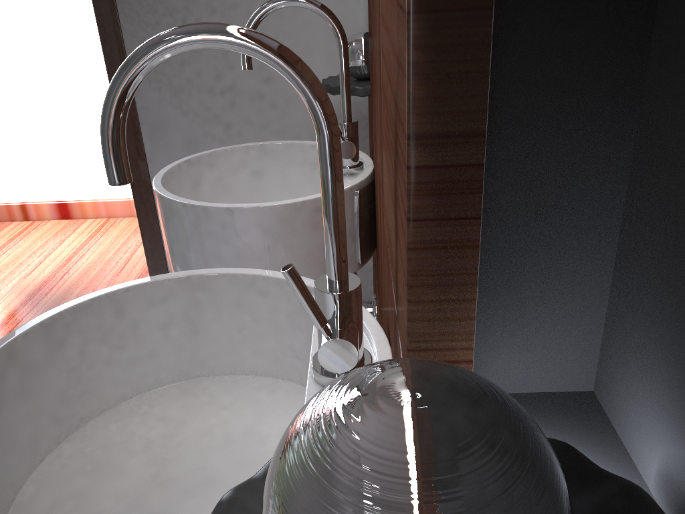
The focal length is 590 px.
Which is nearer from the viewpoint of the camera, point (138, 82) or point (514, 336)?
point (514, 336)

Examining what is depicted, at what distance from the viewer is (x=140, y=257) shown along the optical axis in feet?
9.43

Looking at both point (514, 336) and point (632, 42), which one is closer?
point (632, 42)

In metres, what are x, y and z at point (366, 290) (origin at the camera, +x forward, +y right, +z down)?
(1.77, 0.07, 0.10)

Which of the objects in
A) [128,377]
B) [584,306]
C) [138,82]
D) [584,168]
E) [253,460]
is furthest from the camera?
[128,377]

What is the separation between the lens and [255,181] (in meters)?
1.33

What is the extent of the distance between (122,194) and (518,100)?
3333 millimetres

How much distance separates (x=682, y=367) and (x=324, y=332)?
275 mm

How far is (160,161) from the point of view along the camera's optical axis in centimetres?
161

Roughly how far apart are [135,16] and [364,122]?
62 cm

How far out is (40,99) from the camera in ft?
10.2

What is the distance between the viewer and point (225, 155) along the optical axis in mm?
1283

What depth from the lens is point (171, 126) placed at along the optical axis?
1.57m

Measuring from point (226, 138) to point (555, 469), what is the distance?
150 cm

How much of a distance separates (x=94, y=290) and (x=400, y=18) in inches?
100

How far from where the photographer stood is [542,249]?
33 centimetres

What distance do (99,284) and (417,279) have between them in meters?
2.56

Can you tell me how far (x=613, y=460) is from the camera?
12.5 inches

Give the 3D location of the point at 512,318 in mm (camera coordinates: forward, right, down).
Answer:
(349, 100, 36)

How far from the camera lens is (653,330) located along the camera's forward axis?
0.29 m

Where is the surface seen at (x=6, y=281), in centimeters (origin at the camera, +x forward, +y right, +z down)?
(270, -153, 11)

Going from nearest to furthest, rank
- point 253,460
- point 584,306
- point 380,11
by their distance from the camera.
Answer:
1. point 584,306
2. point 380,11
3. point 253,460

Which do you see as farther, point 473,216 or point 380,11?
point 380,11
